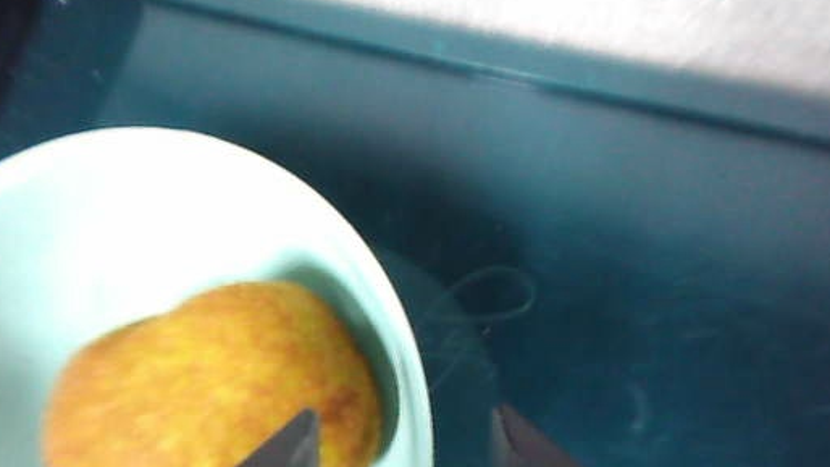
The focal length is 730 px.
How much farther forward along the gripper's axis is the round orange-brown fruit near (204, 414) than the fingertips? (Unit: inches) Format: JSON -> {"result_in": 0.5}
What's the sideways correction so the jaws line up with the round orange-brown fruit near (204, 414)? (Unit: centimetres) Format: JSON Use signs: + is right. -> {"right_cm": -3.8}
